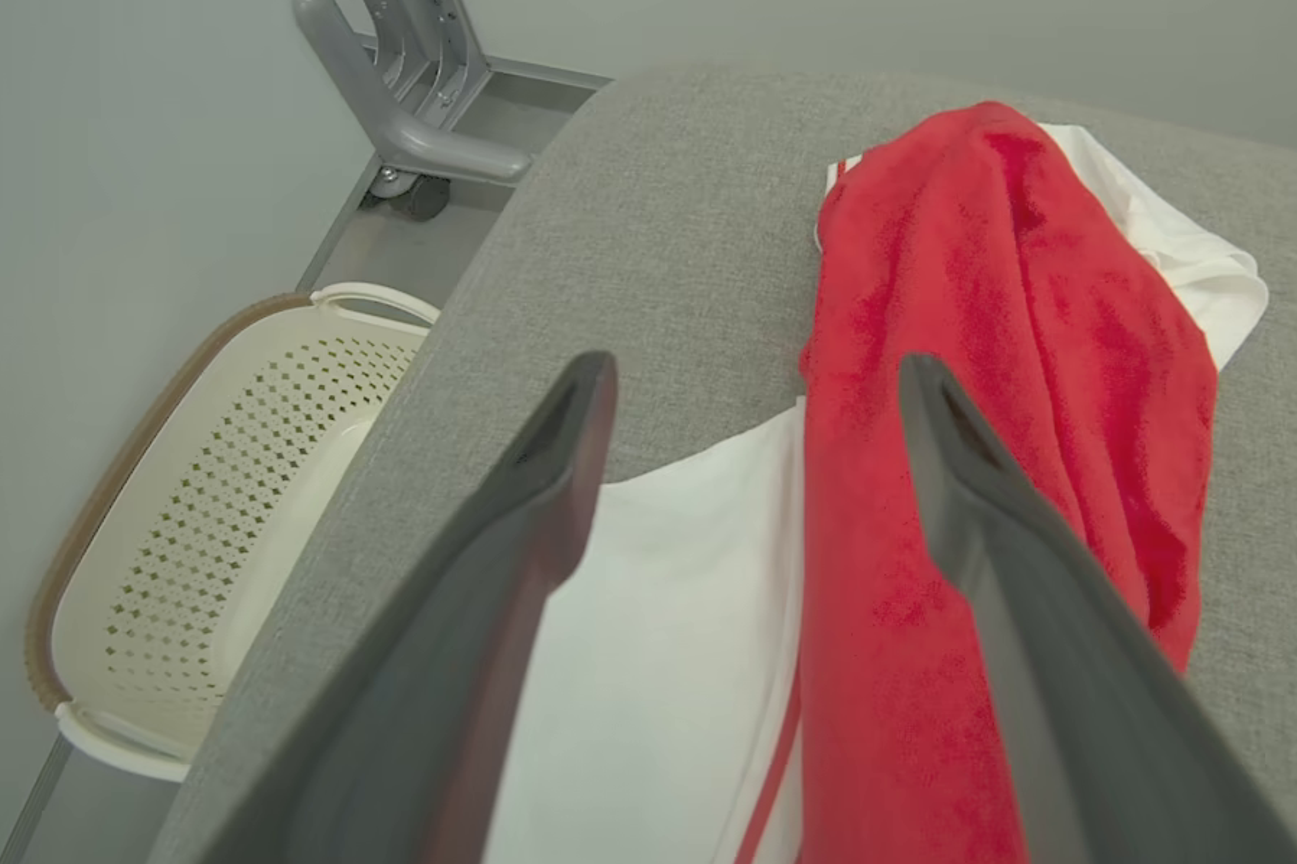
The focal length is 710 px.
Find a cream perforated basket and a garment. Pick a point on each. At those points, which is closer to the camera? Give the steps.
Cream perforated basket: pixel (231, 478), depth ~ 54.2 cm
Garment: pixel (1009, 390), depth ~ 20.1 cm
Comparison: 20.1 < 54.2
Closer: garment
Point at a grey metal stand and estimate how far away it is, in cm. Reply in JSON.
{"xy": [388, 31], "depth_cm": 74.8}
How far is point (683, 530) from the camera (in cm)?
20.4
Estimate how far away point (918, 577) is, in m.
0.171
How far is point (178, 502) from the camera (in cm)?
49.9
